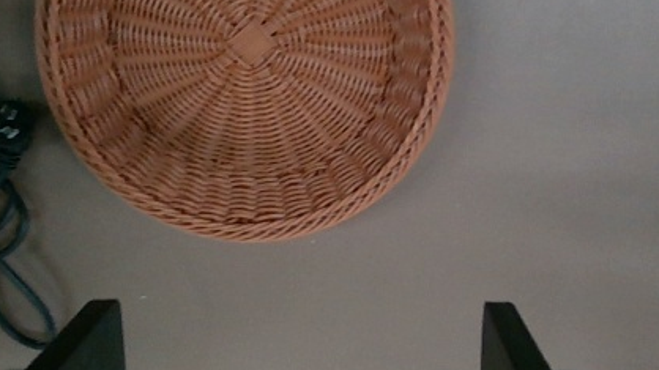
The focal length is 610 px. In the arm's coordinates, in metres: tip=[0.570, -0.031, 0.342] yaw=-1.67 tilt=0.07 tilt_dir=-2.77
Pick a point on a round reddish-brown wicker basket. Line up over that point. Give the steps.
Round reddish-brown wicker basket: pixel (245, 24)
Where the gripper would land: (321, 87)
Gap right in the picture ≈ -0.057 m
Gap up in the picture ≈ 0.051 m
Picture right, in the arm's axes = (cos(yaw), sin(yaw)) = (cos(-1.67), sin(-1.67)) = (-0.099, -0.995)
Picture up, in the arm's axes = (-sin(yaw), cos(yaw)) = (0.995, -0.099)
Move = gap right × picture right + gap up × picture up = -0.057 × (-0.099, -0.995) + 0.051 × (0.995, -0.099) = (0.056, 0.052) m
New position = tip + move = (0.570, -0.031) + (0.056, 0.052) = (0.626, 0.021) m
Distance to move = √(0.056² + 0.052²) = 0.076 m
Lined up to begin with (within 0.02 m)? 0.076 ≥ 0.02, so no
